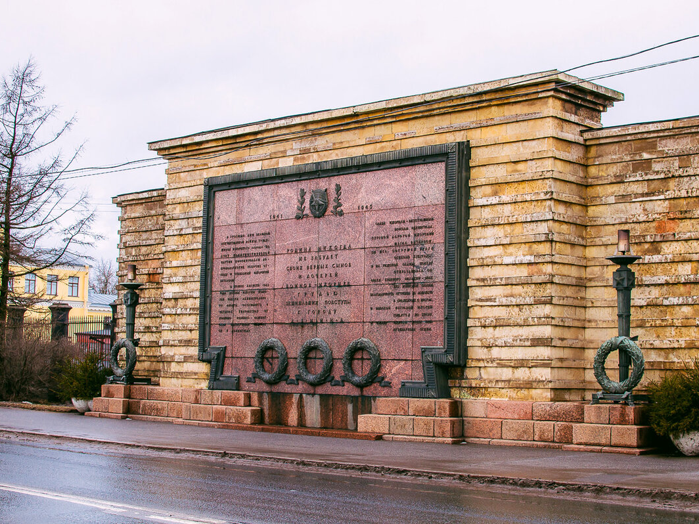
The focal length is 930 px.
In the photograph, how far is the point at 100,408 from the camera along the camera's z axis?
23637 millimetres

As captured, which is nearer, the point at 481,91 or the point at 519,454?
the point at 519,454

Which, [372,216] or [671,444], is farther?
[372,216]

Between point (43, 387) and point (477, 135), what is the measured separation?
725 inches

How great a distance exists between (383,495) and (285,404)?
9401 millimetres

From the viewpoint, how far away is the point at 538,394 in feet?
55.8

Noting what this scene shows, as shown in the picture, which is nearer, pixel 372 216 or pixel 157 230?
pixel 372 216

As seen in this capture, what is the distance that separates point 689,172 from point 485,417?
584 centimetres

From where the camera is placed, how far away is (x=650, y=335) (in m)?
17.0

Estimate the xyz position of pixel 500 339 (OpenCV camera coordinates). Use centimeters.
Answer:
(284, 147, 1749)

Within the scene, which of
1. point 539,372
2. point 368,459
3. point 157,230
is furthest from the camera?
point 157,230

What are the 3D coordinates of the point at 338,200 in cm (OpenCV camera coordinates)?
(-25, -132, 1994)

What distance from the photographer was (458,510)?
9.97 m

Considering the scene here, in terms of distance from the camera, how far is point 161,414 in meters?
22.6

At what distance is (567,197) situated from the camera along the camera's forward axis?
57.6 ft

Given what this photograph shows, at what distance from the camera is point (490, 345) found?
1763 cm

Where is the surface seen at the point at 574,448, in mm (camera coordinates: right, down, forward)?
(3846, 3184, 15864)

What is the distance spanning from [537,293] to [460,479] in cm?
560

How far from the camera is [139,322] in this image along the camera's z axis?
85.6 ft

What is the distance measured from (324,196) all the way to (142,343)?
28.0 ft

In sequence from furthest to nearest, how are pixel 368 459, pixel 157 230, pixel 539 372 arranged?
pixel 157 230
pixel 539 372
pixel 368 459

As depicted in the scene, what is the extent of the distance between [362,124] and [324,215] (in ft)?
6.99

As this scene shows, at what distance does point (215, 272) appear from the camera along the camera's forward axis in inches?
873
